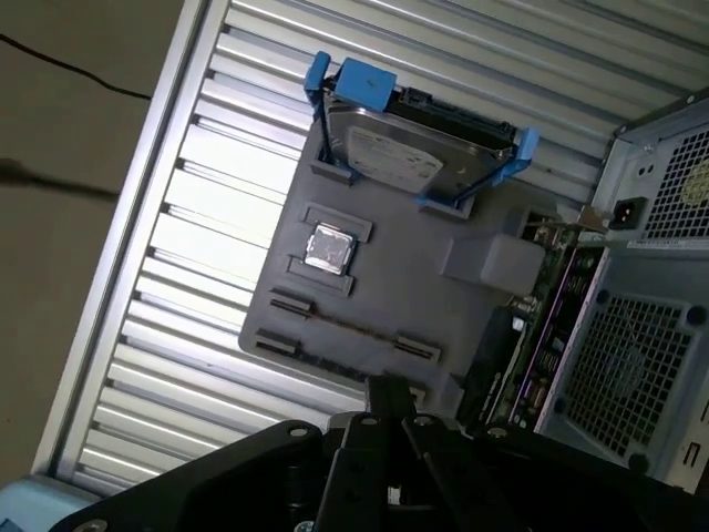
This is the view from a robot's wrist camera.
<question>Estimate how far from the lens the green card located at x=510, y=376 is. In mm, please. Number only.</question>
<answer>297</answer>
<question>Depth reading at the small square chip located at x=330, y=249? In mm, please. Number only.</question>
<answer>352</answer>
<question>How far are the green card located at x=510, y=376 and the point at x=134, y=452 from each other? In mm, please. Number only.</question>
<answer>320</answer>
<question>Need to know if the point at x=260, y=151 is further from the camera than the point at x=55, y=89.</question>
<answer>No.</answer>
